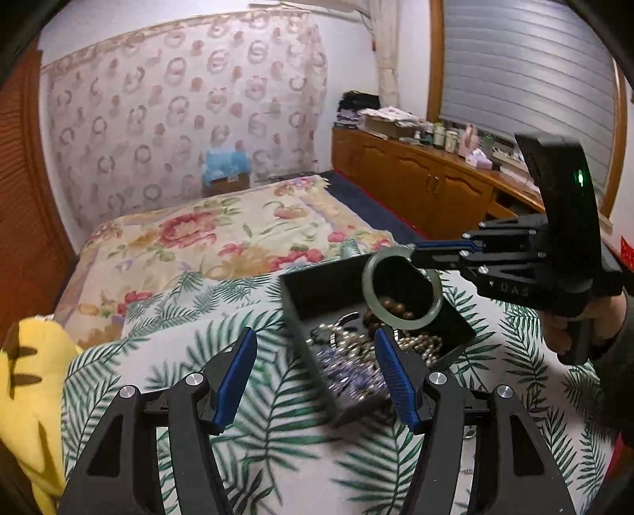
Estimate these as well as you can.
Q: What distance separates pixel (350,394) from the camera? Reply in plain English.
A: Measured from the camera, pixel (350,394) is 133 mm away.
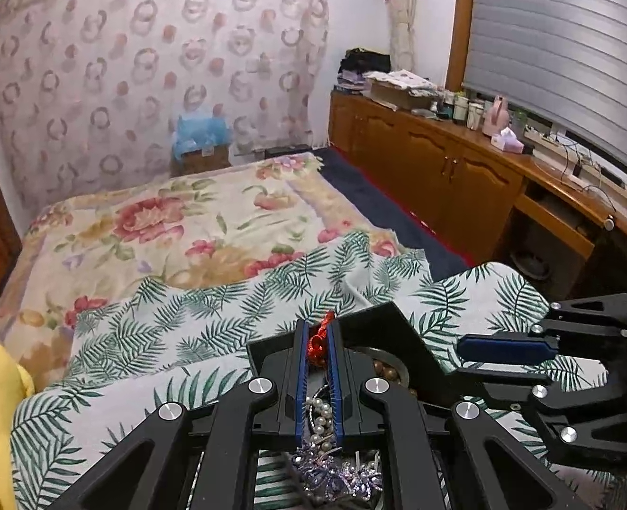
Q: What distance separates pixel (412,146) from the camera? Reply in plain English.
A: Measured from the camera, pixel (412,146) is 1495 mm away.
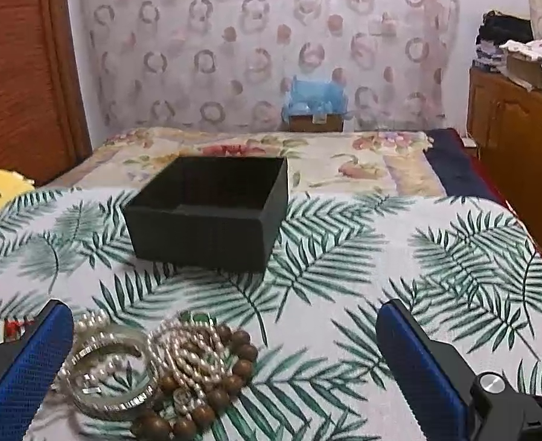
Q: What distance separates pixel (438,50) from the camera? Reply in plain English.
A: Measured from the camera, pixel (438,50) is 1886 mm away.
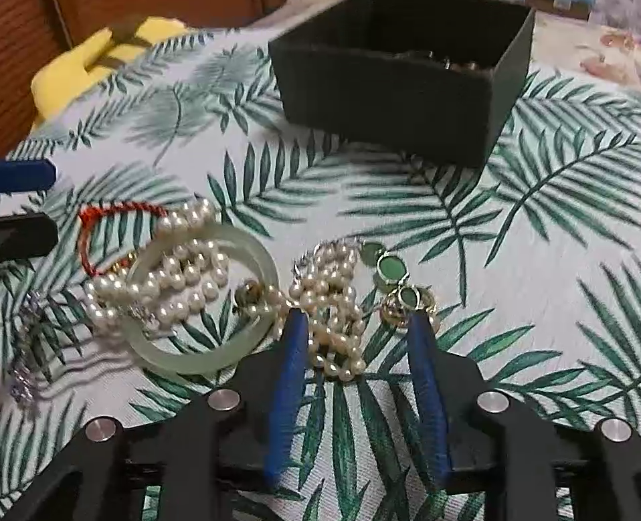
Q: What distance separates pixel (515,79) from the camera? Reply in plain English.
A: Measured from the camera, pixel (515,79) is 204 mm away.
